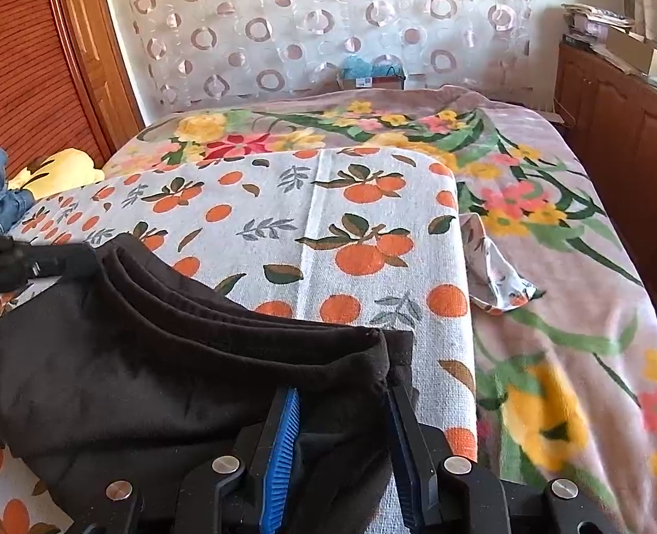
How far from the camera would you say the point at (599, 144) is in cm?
About 117.3 cm
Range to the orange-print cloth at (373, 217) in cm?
About 22.7 cm
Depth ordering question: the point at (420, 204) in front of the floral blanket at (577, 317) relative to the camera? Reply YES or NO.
YES
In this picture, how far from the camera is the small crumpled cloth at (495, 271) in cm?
About 50.0 cm
